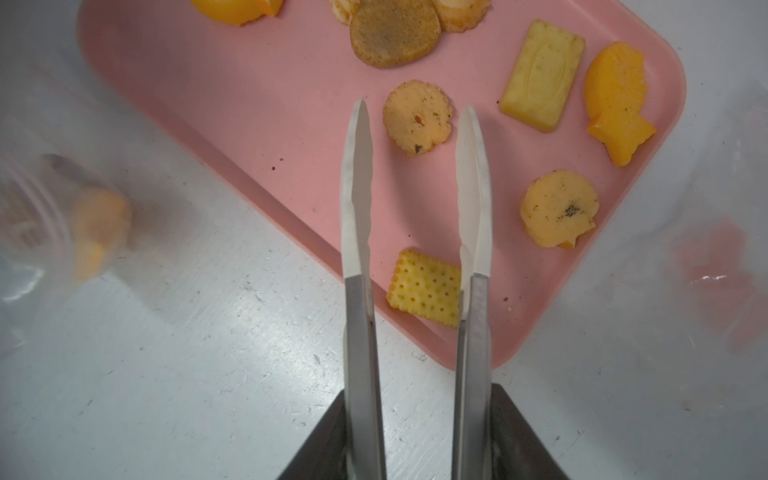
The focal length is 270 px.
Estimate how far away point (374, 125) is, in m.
0.17
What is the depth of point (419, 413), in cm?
16.2
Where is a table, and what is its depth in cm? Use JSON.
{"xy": [167, 332], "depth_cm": 16.0}
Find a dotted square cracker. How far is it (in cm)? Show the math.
Position in the image: (426, 287)
Endpoints: (419, 316), (437, 259)
Apparent size = √((437 − 419)² + (316 − 259)²) = 60 px
Physical size ≈ 3.2 cm
Depth = focal length × physical size ÷ apparent size = 270 × 3.2 ÷ 60 = 14.4 cm
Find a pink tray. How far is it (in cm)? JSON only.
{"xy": [249, 103], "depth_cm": 16.7}
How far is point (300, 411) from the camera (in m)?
0.16
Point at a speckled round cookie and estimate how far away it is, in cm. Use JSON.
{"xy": [417, 117], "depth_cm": 16.6}
